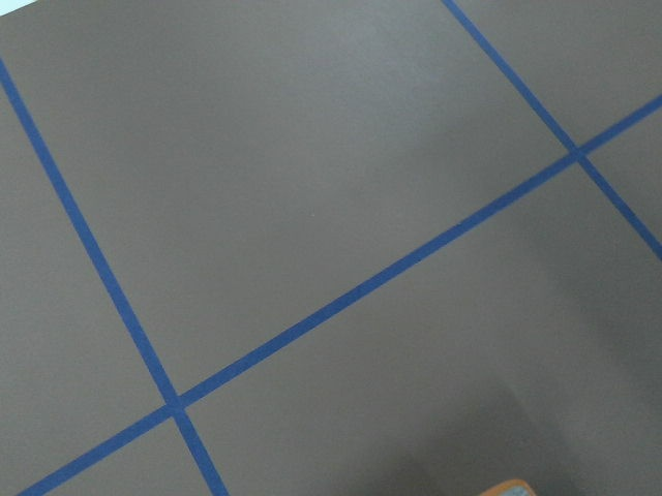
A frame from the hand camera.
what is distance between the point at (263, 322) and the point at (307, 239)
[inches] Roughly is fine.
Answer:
3
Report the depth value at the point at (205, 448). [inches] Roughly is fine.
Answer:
14
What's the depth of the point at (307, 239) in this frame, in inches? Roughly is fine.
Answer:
16
